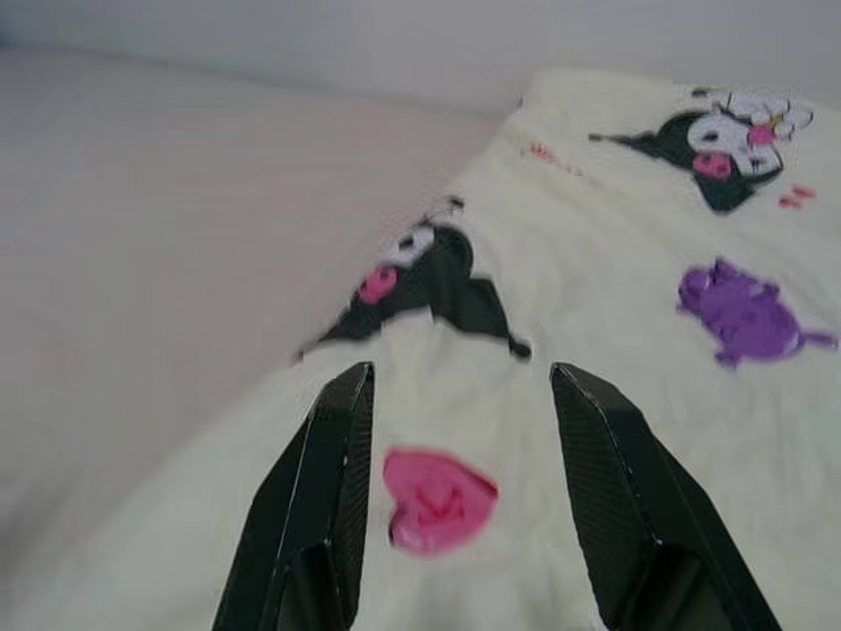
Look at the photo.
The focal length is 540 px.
Give me the width of the pink heart, please.
Options: 0.03 meters | 0.04 meters | 0.06 meters | 0.08 meters
0.06 meters
